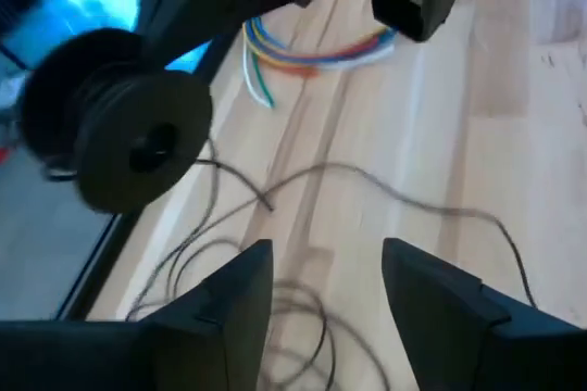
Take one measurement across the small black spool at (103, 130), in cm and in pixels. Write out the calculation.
Real size ≈ 4.9 cm
Opposite edges: (69, 178), (147, 70)
Size in pixels = √((147 - 69)² + (178 - 70)²) = 133 px
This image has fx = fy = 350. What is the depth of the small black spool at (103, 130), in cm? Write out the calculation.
Depth = focal length · real size / size in pixels = 350 · 4.9 / 133 = 12.9 cm
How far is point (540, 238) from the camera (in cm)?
23.3
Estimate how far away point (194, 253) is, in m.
0.33
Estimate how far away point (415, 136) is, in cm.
31.1
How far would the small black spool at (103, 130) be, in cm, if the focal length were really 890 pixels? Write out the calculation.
Depth = focal length · real size / size in pixels = 890 · 4.9 / 133 = 32.8 cm
